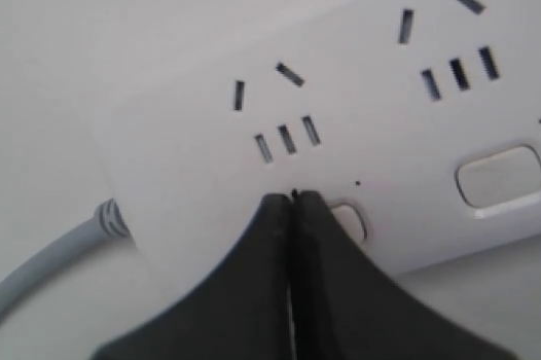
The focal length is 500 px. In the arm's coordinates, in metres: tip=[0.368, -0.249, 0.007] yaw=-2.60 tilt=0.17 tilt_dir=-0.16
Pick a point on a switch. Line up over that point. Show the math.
Switch: pixel (352, 220)
Going straight down, the gripper lands at: (311, 189)
Gap right in the image ≈ 0.013 m
Gap up in the image ≈ 0.008 m (as if seen from straight overhead; perspective puts the point's pixel below the landing spot)
Image right, in the arm's axes = (cos(yaw), sin(yaw)) = (cos(-2.60), sin(-2.60)) = (-0.857, -0.516)
Image up, in the arm's axes = (-sin(yaw), cos(yaw)) = (0.516, -0.857)
Move = gap right × image right + gap up × image up = 0.013 × (-0.857, -0.516) + 0.008 × (0.516, -0.857) = (-0.007, -0.014) m
Target = tip + move = (0.368, -0.249) + (-0.007, -0.014) = (0.361, -0.263) m
Distance to move = √((-0.007)² + (-0.014)²) = 0.016 m
Lined up to begin with (within 0.02 m)? 0.016 < 0.02, so yes
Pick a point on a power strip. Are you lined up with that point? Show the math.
Power strip: pixel (395, 114)
Going straight down, the gripper lands at: (311, 189)
Gap right in the image ≈ 0.022 m
Gap up in the image ≈ 0.031 m
Image right, in the arm's axes = (cos(yaw), sin(yaw)) = (cos(-2.60), sin(-2.60)) = (-0.857, -0.516)
Image up, in the arm's axes = (-sin(yaw), cos(yaw)) = (0.516, -0.857)
Move = gap right × image right + gap up × image up = 0.022 × (-0.857, -0.516) + 0.031 × (0.516, -0.857) = (-0.003, -0.038) m
Target = tip + move = (0.368, -0.249) + (-0.003, -0.038) = (0.365, -0.287) m
Distance to move = √((-0.003)² + (-0.038)²) = 0.038 m
Lined up (within 0.02 m)? 0.038 ≥ 0.02, so no
